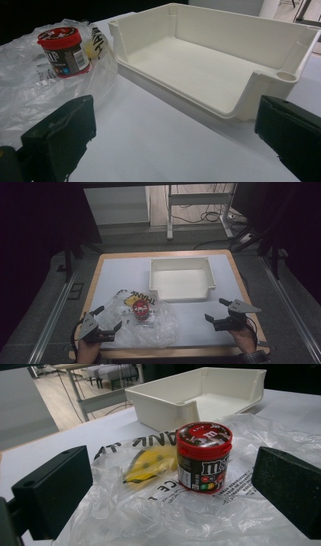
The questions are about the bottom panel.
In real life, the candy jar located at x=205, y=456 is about 9.0 cm long.
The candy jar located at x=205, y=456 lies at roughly 17.6 cm from the camera.
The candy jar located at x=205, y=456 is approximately 5.8 cm in width.
